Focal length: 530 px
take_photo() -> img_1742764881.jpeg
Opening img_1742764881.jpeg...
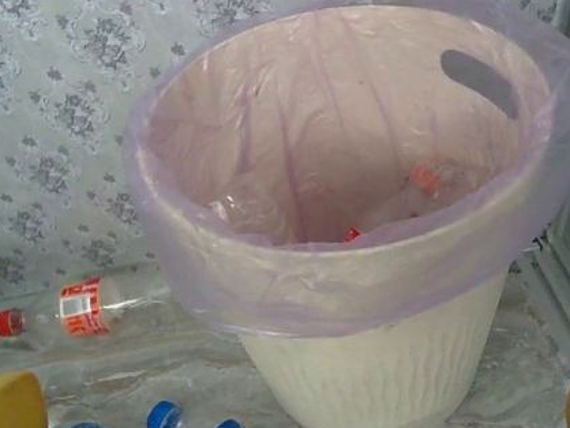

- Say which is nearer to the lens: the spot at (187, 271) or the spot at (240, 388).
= spot at (187, 271)
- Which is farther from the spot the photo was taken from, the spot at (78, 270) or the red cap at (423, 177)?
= spot at (78, 270)
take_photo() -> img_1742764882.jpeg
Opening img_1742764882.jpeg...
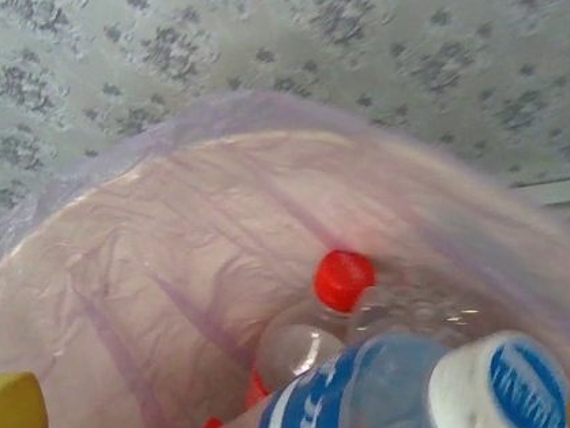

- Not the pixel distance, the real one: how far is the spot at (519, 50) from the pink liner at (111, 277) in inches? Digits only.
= 11.6
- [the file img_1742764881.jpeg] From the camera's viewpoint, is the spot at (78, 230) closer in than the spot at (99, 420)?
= No.
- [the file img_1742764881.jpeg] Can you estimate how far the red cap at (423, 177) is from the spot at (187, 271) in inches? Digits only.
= 10.3
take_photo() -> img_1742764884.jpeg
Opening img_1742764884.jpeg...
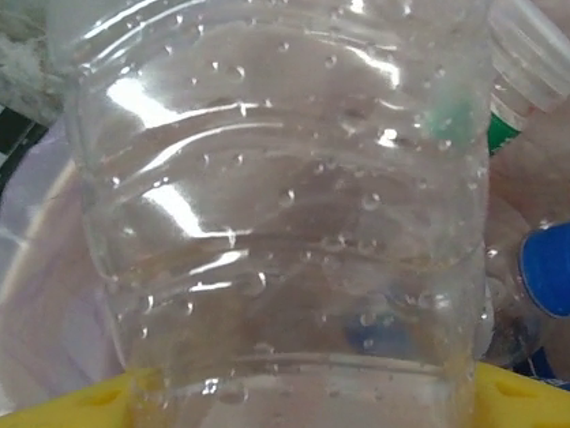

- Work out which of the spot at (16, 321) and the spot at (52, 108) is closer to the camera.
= spot at (16, 321)
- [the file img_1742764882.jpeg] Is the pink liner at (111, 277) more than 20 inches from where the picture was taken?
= No.
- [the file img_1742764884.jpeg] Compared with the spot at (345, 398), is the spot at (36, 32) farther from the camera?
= Yes.
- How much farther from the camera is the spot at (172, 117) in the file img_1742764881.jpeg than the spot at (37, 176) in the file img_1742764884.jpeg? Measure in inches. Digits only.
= 8.9
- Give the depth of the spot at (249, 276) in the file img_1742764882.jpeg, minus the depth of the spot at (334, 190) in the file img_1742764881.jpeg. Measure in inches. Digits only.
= -10.1
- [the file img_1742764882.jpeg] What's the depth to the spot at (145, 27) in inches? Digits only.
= 13.1
